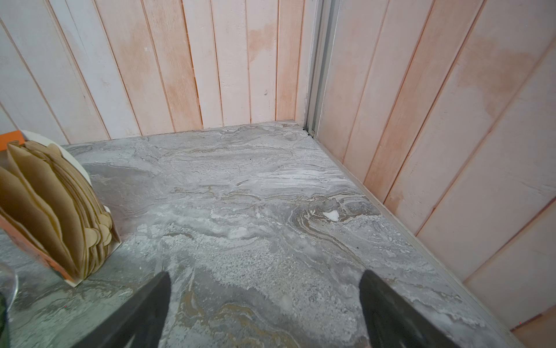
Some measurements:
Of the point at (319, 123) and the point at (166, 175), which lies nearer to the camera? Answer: The point at (166, 175)
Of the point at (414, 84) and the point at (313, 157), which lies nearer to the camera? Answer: The point at (414, 84)
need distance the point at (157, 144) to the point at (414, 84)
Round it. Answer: 47 cm
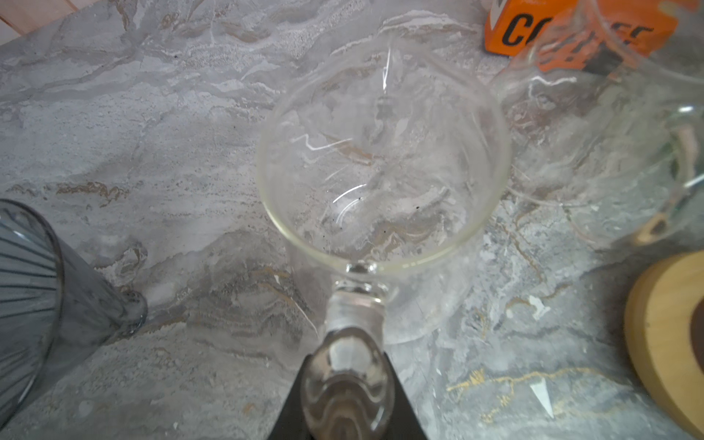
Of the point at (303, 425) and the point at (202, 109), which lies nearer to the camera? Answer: The point at (303, 425)
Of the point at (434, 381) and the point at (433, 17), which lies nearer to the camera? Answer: The point at (434, 381)
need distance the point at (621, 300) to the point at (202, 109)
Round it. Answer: 35 cm
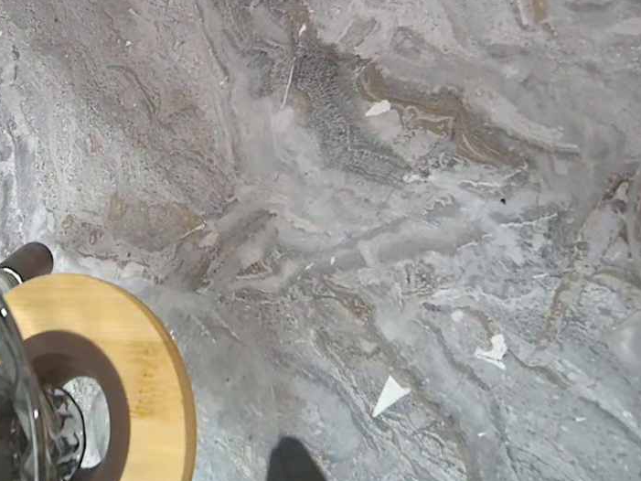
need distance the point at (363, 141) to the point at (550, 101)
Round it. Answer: 9 cm
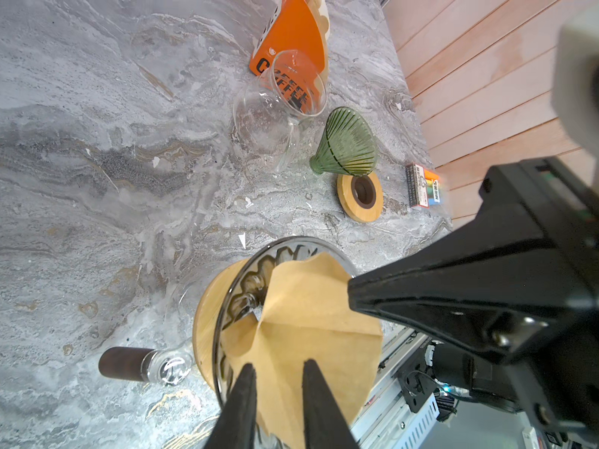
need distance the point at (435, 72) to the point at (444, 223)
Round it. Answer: 35 cm
